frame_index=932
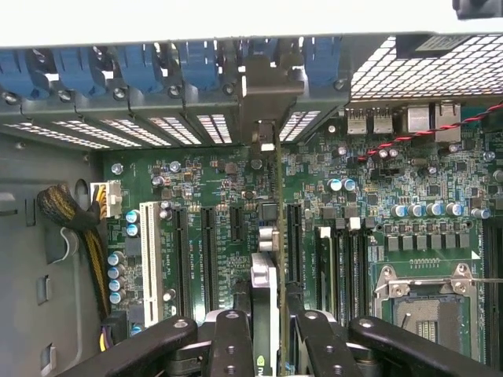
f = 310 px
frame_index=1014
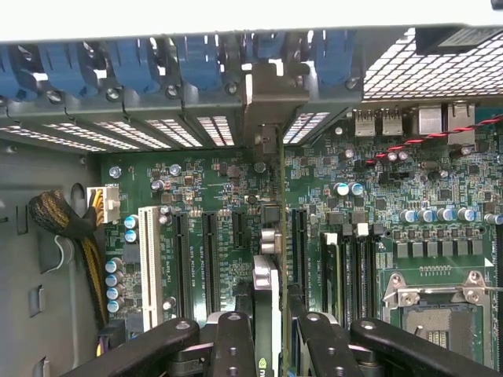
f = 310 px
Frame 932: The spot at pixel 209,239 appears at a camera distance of 22.0 centimeters.
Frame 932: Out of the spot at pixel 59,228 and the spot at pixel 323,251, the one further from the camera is the spot at pixel 323,251.
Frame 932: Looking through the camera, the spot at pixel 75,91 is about 11.3 centimeters away.
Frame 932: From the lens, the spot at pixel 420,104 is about 19.6 centimeters away.
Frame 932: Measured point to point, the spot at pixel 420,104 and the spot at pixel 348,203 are 8.0 centimeters apart.
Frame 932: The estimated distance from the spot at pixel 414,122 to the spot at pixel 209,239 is 15.6 centimeters.
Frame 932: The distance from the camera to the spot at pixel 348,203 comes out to 22.4 centimeters.
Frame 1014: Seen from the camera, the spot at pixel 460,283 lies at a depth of 21.5 centimeters.
